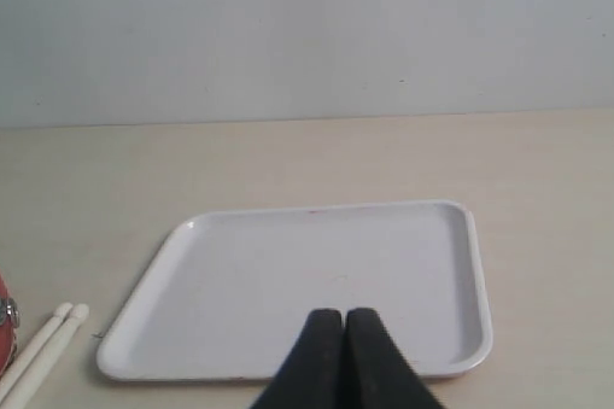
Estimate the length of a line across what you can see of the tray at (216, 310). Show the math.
Real span ≈ 26.1 cm
Opposite edges: (133, 293), (484, 287)
Apparent span = sqrt((484 - 133)^2 + (293 - 287)^2) = 351 px
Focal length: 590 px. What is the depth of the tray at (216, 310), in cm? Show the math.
Depth = focal length * real span / apparent span = 590 * 26.1 / 351 = 43.9 cm
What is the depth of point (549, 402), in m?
0.335
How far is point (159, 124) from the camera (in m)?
0.784
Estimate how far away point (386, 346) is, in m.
0.099
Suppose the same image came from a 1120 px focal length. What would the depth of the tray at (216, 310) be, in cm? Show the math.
Depth = focal length * real span / apparent span = 1120 * 26.1 / 351 = 83.3 cm
